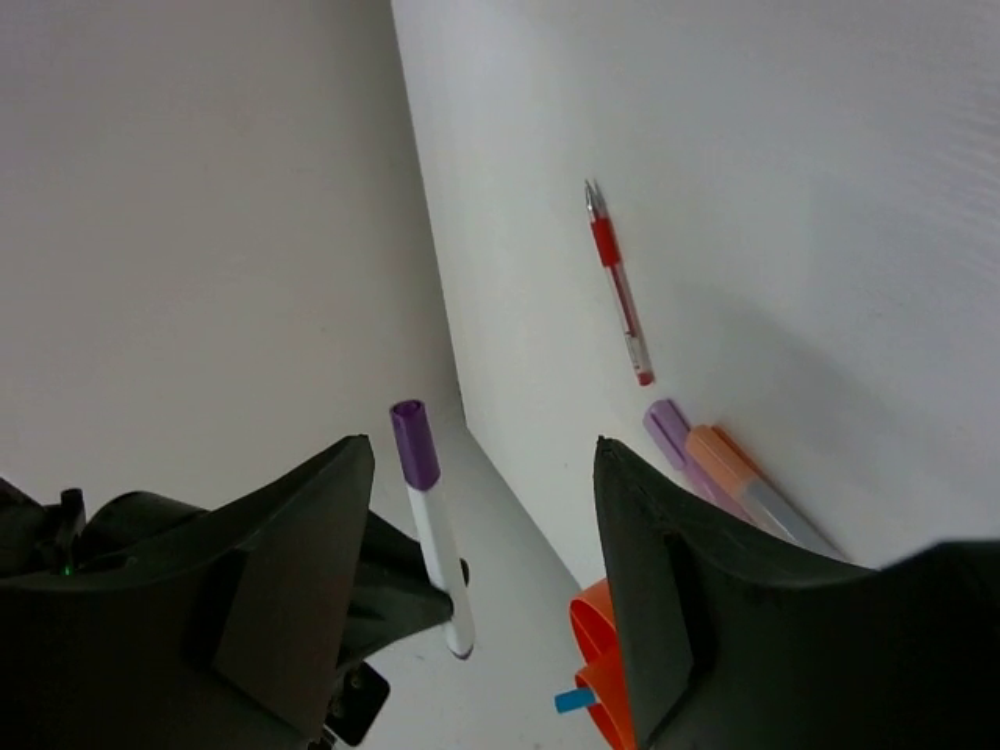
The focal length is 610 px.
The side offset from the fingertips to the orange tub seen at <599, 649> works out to 7.5 centimetres right.
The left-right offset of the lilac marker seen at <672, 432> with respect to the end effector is 11.5 centimetres right.
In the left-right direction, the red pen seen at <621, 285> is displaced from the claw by 8.2 centimetres right.
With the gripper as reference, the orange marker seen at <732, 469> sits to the right.
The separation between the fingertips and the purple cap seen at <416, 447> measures 6.0 centimetres.
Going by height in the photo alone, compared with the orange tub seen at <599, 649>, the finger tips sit higher.
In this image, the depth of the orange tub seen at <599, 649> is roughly 44.1 centimetres.
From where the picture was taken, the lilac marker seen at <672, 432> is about 39.2 centimetres away.
